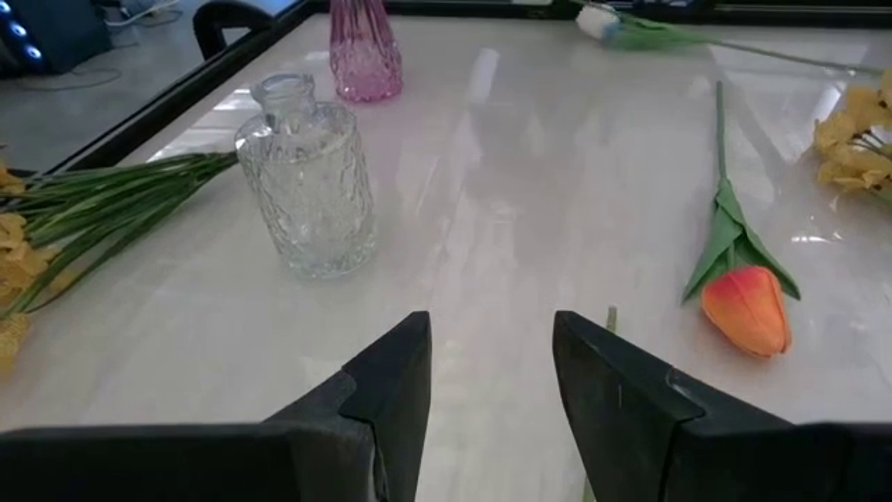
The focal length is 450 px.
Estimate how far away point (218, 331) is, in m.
0.245
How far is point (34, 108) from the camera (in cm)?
223.6
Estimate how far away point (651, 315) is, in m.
0.241
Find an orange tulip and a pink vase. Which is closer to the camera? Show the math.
Orange tulip: at (744, 308), depth ~ 21.0 cm
Pink vase: at (367, 62), depth ~ 41.7 cm
Depths: 21.0 < 41.7
Answer: orange tulip
